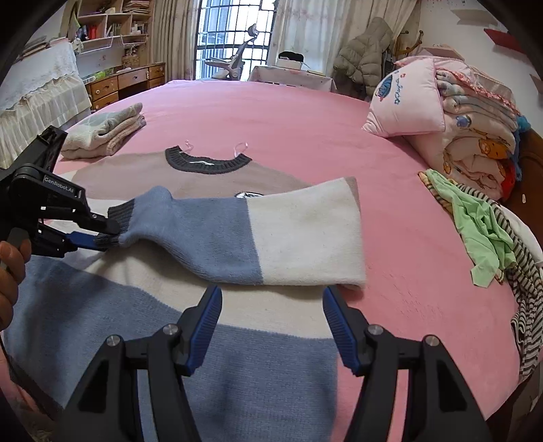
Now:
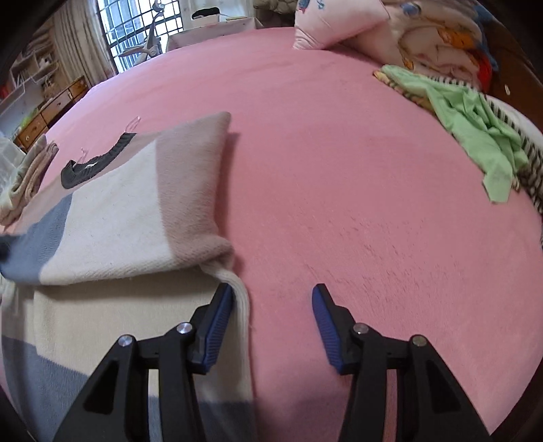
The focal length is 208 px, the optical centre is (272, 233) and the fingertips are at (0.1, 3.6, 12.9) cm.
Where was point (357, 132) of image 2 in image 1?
[400, 221]
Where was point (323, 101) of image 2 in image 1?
[383, 191]
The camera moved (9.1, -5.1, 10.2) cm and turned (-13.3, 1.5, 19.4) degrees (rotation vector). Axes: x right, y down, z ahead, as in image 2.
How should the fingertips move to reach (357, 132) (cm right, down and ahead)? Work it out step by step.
Same point in image 1: (400, 221)
Lens distortion: too large to triangulate
Depth by eye: about 20.4 cm
Right of the camera: about 9.7 cm
Down from the camera: about -11.6 cm
From the fingertips = (right, down, depth) - fingertips = (9.7, -11.6, 20.4) - (0.1, 3.6, 12.9) = (9.6, -15.2, 7.5) cm
If I closed now, would that point be between the fingertips? no
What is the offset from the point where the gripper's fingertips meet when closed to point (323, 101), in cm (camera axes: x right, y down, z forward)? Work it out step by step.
Same point in image 1: (383, 191)
Lens distortion: too large to triangulate
Depth by eye: about 24.8 cm
Right of the camera: about 7.4 cm
Down from the camera: about -19.0 cm
From the fingertips = (right, down, depth) - fingertips = (7.4, -19.0, 24.8) - (0.1, 3.6, 12.9) = (7.3, -22.6, 11.9) cm
If I closed now, would that point be between the fingertips? no
